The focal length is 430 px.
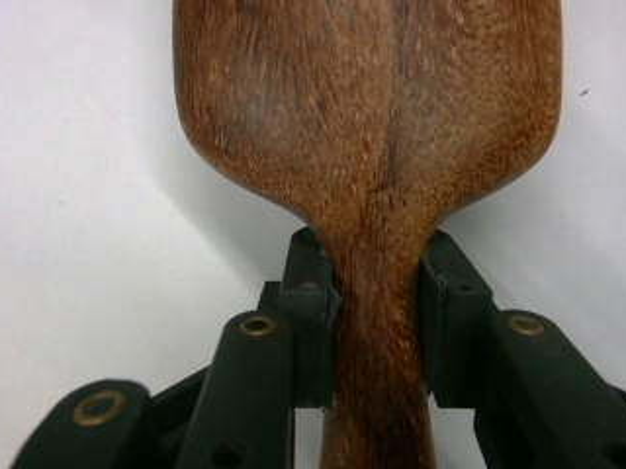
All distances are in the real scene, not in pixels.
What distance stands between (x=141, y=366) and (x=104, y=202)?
0.145ft

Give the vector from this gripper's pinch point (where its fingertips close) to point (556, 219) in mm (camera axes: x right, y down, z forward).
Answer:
(53, -10, 1)

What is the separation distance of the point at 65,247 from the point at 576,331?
0.446 feet

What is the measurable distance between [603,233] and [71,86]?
15.3 cm

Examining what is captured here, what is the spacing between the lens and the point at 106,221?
11.5 cm

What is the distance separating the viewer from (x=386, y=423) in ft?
0.24

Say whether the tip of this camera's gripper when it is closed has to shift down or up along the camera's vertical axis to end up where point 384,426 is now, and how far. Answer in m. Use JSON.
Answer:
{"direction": "down", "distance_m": 0.027}

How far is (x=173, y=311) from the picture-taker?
11.1 centimetres

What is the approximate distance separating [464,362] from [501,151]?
36mm

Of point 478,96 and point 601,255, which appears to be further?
point 601,255

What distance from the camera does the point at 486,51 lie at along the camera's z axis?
6.8 centimetres

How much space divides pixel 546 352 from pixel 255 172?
54 millimetres

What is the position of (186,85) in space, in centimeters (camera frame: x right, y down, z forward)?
(-2.1, -2.5, 7.2)

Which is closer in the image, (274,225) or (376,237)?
(376,237)

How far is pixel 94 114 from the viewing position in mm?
120

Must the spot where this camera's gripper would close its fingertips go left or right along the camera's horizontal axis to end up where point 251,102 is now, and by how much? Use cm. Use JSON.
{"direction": "left", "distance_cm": 2.4}

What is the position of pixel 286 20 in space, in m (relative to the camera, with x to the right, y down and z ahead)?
(-0.004, -0.036, 0.071)

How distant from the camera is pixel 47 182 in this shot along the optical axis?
11.7 centimetres

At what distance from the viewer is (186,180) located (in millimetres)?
116

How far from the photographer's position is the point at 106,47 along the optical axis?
12.3 cm

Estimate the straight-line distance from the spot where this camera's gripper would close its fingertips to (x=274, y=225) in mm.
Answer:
25

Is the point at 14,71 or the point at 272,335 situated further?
the point at 14,71

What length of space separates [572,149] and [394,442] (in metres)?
0.10

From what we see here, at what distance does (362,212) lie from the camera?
0.07m

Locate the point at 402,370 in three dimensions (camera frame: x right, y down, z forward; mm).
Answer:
(16, 24, 75)
